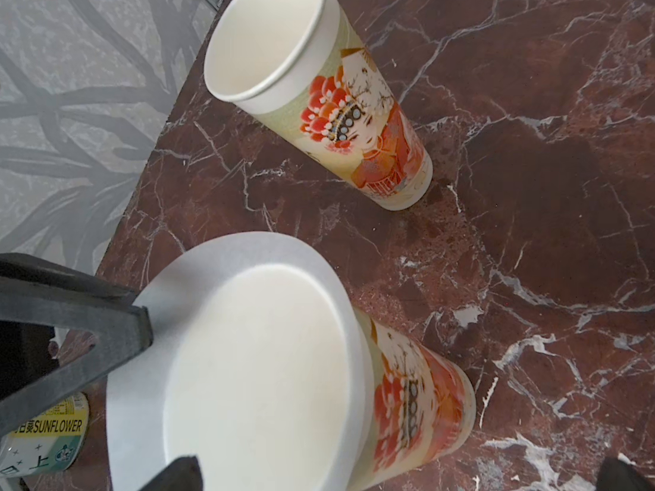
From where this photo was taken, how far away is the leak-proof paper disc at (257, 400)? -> around 5.7 inches
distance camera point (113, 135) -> around 27.1 inches
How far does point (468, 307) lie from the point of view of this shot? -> around 10.9 inches
